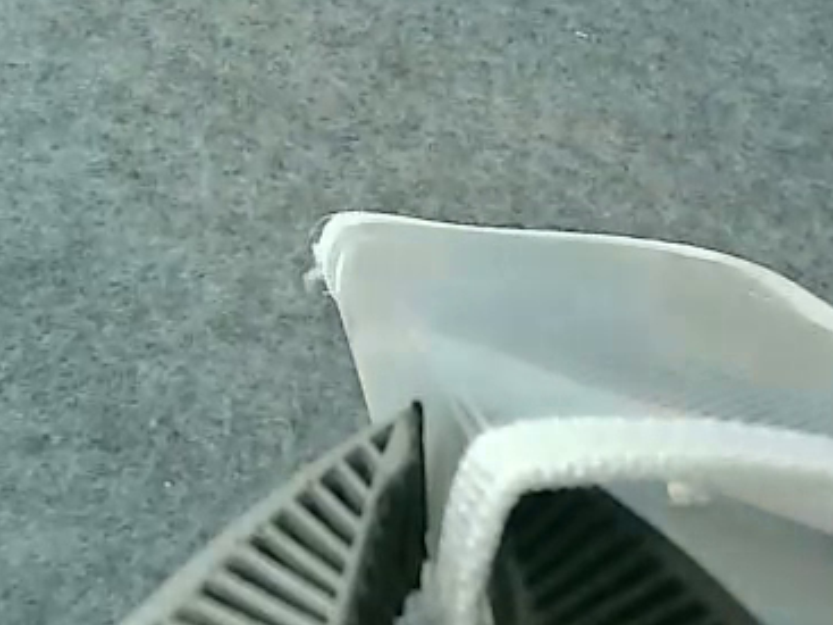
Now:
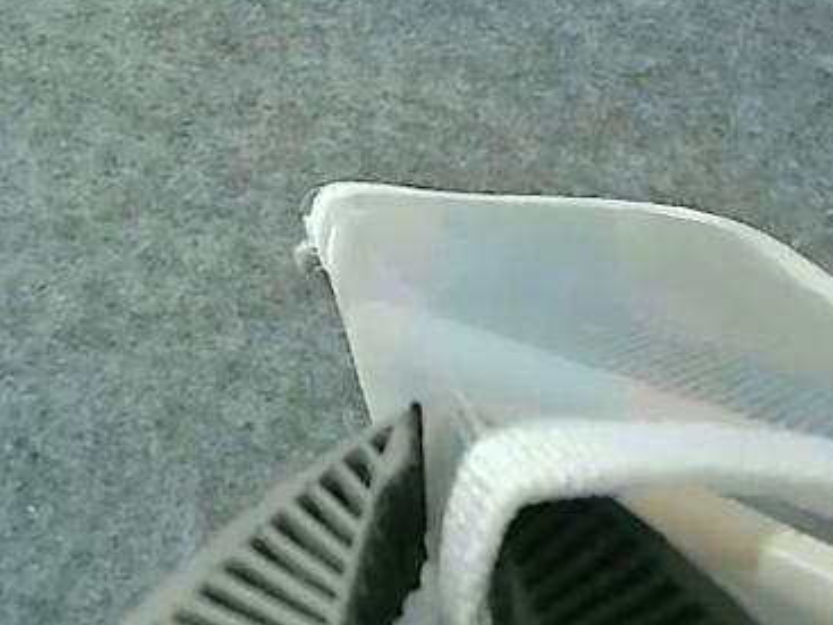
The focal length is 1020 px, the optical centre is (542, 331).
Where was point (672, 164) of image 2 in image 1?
[809, 243]
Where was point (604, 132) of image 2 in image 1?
[747, 203]
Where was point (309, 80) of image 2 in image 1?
[471, 114]
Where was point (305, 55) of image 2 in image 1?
[469, 89]
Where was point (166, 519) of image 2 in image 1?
hidden
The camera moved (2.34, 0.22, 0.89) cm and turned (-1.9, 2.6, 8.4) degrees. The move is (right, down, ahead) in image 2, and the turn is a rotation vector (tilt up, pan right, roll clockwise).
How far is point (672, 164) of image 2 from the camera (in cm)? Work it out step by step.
Match in image 1: (809, 243)
Lens distortion: small
Without the rotation = (809, 243) rotated by (1.9, -2.6, -8.4) degrees = (743, 176)
Parallax in x = 743 - 672 = 71 px
Pixels from centre = 743 - 542 = 201 px
Depth = (focal length × move right - pixels from centre × move ahead) / parallax = (1020 × 2.34 - 201 × 0.89) / 71 = (2386.8 - 178.89) / 71 = 2207.91 / 71 = 31.1 cm
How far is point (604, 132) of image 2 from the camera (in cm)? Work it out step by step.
Match in image 1: (747, 203)
Lens distortion: small
Without the rotation = (747, 203) rotated by (1.9, -2.6, -8.4) degrees = (677, 145)
Parallax in x = 677 - 604 = 73 px
Pixels from centre = 677 - 542 = 135 px
Depth = (focal length × move right - pixels from centre × move ahead) / parallax = (1020 × 2.34 - 135 × 0.89) / 73 = (2386.8 - 120.15) / 73 = 2266.65 / 73 = 31.1 cm
